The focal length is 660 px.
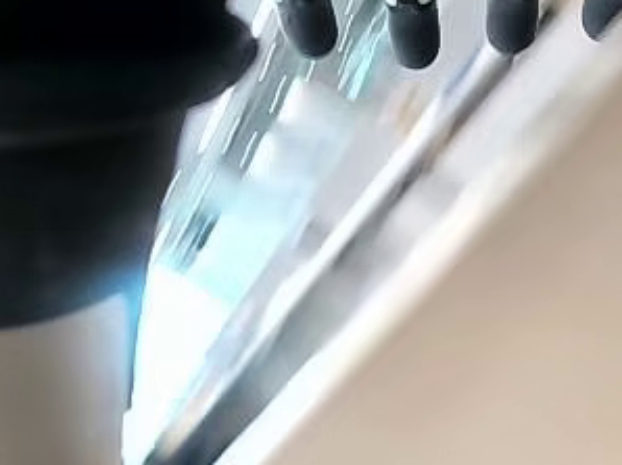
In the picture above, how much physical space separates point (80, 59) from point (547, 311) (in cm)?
9.1

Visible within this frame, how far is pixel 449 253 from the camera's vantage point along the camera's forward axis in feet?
0.36

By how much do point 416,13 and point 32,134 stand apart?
0.14m

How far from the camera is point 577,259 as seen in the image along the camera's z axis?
0.358 feet

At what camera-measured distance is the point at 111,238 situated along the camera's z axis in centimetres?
6.5

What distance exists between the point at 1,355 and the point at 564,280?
0.278 ft

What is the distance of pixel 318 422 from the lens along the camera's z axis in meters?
0.13

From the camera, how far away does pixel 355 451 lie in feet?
0.43

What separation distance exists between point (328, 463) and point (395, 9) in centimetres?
11.8

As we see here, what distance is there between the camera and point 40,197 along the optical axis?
0.06 metres

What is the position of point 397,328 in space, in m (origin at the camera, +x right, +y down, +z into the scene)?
(0.016, 0.017, 0.118)

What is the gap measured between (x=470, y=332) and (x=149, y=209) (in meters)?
0.07

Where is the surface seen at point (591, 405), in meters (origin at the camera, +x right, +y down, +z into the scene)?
(0.054, 0.033, 0.122)

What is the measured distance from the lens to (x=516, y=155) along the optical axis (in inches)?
4.08

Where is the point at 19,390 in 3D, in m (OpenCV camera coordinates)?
(-0.033, 0.018, 0.083)

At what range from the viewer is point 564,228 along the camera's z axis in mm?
107

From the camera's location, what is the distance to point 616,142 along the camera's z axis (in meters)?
0.10
